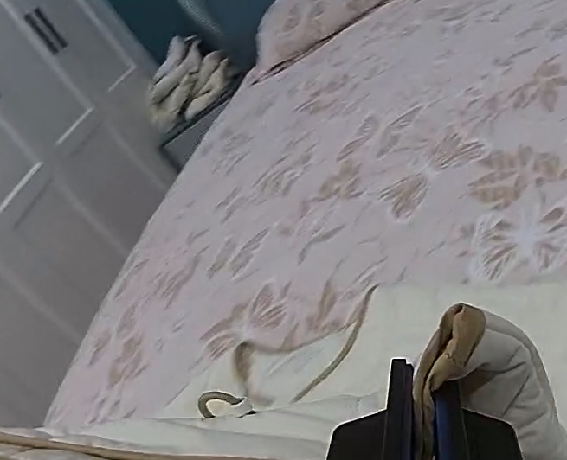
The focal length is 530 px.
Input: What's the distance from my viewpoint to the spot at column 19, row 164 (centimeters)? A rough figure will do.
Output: 165 cm or so.
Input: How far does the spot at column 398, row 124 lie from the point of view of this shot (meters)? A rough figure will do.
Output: It's about 0.74 m away.
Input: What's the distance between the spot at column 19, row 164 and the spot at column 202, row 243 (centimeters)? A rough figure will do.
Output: I'd say 108 cm.
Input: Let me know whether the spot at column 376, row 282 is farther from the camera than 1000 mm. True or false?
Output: False
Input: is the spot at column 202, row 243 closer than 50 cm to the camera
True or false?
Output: False
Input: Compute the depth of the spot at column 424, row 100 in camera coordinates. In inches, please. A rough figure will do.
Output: Maybe 29 in.
